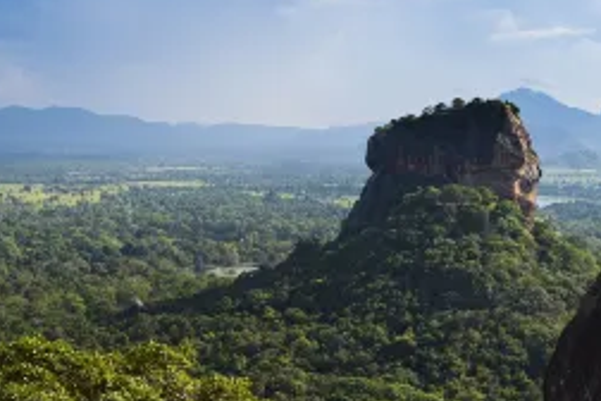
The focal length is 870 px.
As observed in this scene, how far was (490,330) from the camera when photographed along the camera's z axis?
7533 centimetres

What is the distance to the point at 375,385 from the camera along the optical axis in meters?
66.6

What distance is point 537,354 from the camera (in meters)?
71.5

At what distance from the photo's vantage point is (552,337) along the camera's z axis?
72677mm

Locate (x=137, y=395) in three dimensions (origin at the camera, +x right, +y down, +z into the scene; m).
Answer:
(-2.78, 3.37, 14.98)

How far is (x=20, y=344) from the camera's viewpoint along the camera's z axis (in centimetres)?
1577

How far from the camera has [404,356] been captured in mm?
74067

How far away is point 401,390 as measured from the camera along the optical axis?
6599cm

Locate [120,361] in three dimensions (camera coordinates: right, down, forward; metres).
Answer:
(-3.55, 3.25, 17.50)

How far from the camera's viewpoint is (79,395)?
52.0 ft

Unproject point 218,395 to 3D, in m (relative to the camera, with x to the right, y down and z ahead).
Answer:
(-1.45, 3.47, 15.32)

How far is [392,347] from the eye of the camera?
2975 inches
